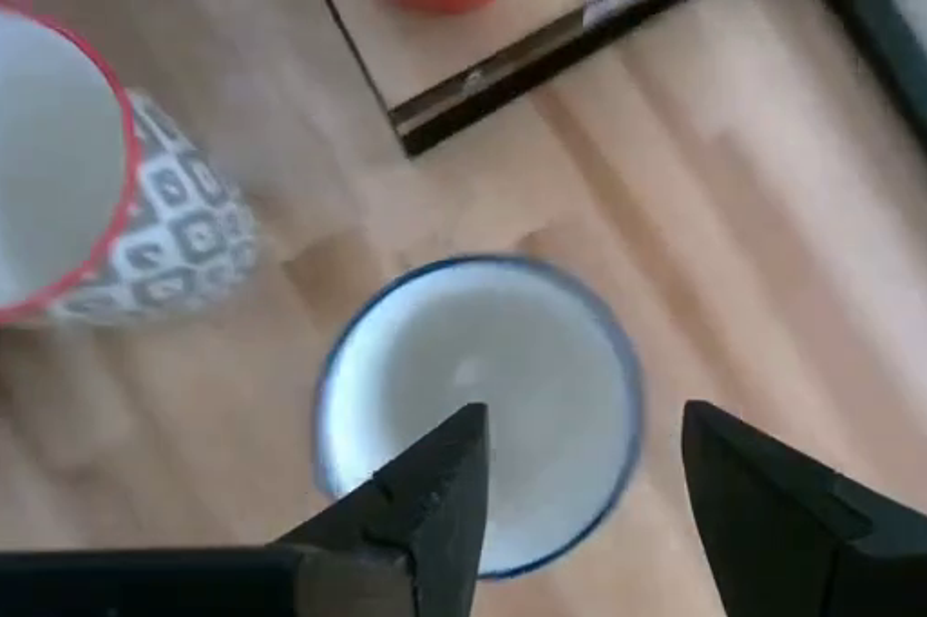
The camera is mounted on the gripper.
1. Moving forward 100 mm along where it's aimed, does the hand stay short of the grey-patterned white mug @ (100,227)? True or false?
false
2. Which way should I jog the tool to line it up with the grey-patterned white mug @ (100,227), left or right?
That's left.
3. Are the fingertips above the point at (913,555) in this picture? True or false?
True.
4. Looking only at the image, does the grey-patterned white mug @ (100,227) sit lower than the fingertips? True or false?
False.
